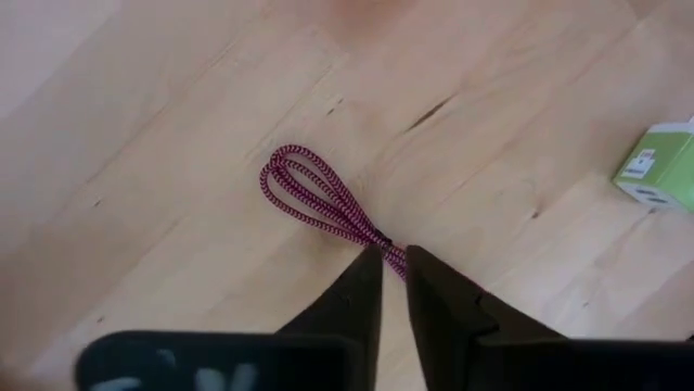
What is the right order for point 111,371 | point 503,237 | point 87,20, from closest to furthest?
1. point 111,371
2. point 87,20
3. point 503,237

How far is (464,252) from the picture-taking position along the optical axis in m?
0.213

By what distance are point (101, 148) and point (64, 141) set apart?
1.8 cm

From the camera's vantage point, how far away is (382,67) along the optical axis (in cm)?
19.3

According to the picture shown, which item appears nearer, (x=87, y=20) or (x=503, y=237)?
(x=87, y=20)

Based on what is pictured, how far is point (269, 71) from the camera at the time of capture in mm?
186

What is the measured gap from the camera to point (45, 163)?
179mm

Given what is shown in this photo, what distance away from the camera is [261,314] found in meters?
0.203

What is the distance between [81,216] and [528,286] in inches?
10.34

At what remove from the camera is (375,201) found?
0.664ft

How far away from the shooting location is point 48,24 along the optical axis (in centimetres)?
17.1

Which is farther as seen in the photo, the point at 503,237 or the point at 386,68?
the point at 503,237

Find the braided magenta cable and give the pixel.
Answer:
(320, 201)

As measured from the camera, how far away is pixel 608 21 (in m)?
0.205

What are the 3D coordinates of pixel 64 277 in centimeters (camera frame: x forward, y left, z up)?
(18.7, 15.4, -4.2)

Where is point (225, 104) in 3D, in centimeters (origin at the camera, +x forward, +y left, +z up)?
(18.6, 6.6, 5.0)

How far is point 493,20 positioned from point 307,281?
183 millimetres

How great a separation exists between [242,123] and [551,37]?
0.601 feet
